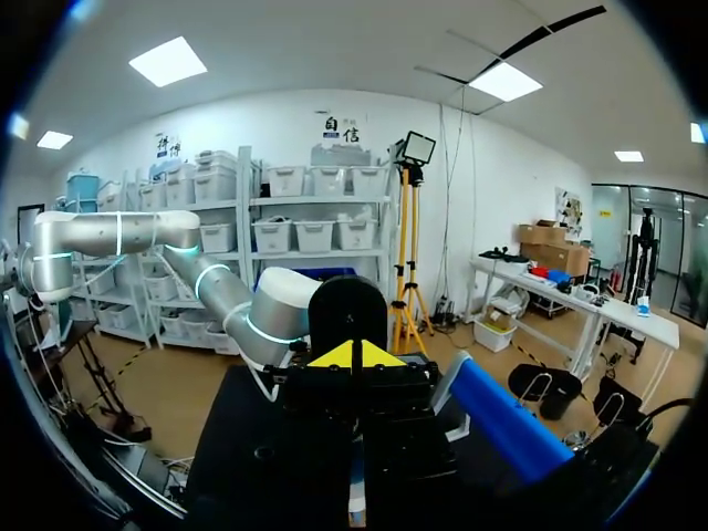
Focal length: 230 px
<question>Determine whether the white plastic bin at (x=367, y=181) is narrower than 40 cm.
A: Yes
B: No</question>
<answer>A</answer>
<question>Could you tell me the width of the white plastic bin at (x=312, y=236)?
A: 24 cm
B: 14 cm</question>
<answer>A</answer>
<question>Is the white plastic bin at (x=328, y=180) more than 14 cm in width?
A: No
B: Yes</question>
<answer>B</answer>
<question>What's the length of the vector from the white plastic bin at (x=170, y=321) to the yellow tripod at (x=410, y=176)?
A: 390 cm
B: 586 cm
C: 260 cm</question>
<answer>C</answer>
